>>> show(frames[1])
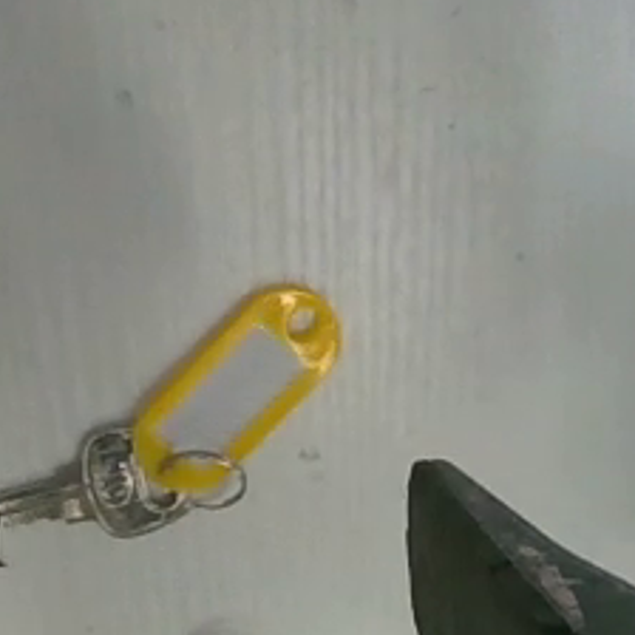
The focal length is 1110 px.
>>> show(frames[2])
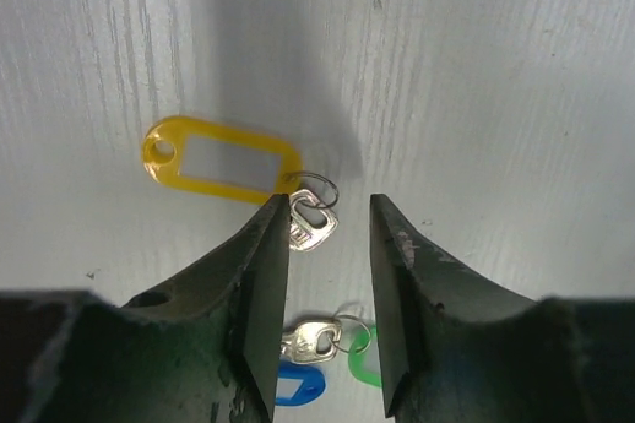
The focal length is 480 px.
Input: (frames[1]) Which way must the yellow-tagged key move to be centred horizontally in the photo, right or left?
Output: right
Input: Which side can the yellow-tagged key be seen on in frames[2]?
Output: left
